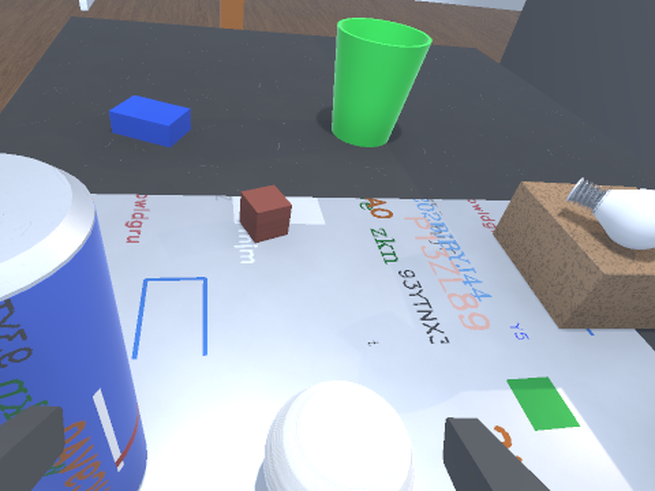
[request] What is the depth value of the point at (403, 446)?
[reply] Roughly 0.153 metres from the viewpoint.
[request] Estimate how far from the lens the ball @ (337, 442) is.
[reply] About 0.143 metres.
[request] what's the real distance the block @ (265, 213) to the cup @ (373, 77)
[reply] ~0.179 metres
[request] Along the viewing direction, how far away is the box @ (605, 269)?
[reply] That's 0.254 metres.
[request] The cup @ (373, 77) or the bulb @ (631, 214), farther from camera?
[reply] Probably the cup.
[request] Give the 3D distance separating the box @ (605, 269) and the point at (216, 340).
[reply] Approximately 0.218 metres.
